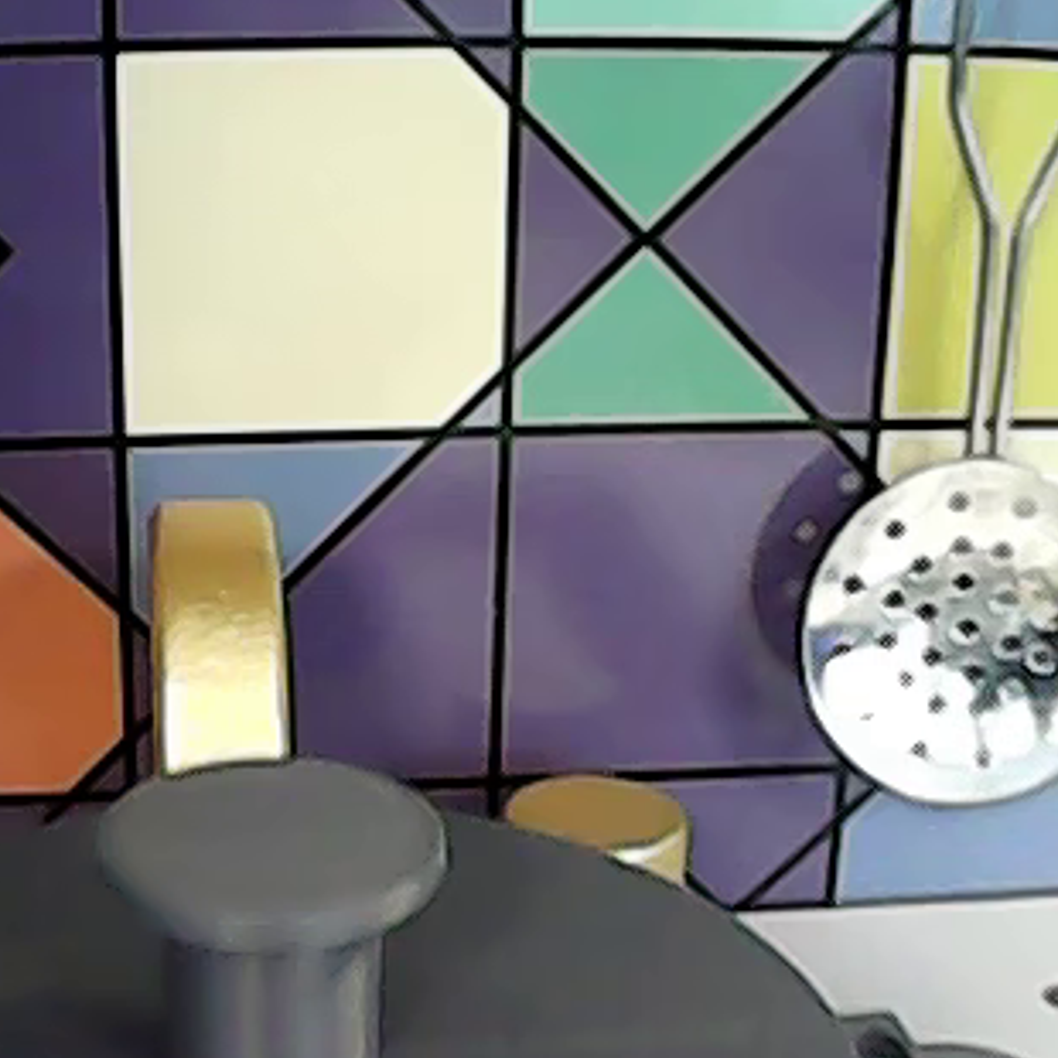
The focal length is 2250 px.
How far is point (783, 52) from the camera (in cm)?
29.4
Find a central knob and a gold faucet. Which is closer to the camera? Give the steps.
Central knob: pixel (278, 919), depth ≈ 15.2 cm
Gold faucet: pixel (216, 633), depth ≈ 25.8 cm
Comparison: 15.2 < 25.8
Answer: central knob
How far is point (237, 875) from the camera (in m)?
0.16
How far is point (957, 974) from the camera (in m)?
0.34
